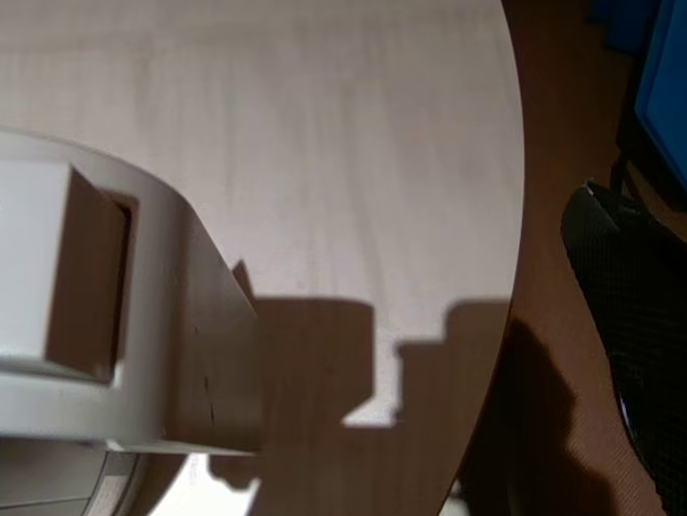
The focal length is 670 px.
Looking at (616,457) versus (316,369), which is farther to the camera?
(616,457)

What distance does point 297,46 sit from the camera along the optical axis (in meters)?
0.267

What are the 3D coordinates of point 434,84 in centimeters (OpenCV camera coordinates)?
(3.4, -6.6, 26.0)

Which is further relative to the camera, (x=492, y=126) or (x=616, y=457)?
(x=616, y=457)

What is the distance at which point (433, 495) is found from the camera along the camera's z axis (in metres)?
0.217

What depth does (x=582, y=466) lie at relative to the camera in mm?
498

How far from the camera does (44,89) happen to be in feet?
0.861

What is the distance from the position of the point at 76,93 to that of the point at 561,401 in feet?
1.310

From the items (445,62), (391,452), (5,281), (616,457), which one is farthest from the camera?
(616,457)

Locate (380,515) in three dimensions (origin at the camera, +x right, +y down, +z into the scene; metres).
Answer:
(0.011, 0.079, 0.214)

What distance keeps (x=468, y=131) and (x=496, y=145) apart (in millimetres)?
11

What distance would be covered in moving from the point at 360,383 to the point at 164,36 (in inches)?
6.31

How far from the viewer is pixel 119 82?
0.864ft

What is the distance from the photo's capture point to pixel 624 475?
497 mm

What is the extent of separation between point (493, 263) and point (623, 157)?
0.384 metres

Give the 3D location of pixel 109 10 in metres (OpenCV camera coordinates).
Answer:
(-0.100, -0.105, 0.272)

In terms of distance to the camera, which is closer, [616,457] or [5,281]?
[5,281]

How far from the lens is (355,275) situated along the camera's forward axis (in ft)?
0.785

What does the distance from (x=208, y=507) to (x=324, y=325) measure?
7.0 cm

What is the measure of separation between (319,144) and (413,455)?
115 millimetres

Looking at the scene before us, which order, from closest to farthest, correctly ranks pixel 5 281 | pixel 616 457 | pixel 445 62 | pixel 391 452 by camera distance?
pixel 5 281 < pixel 391 452 < pixel 445 62 < pixel 616 457

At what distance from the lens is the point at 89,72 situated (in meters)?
0.265

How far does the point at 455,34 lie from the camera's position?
0.875 ft
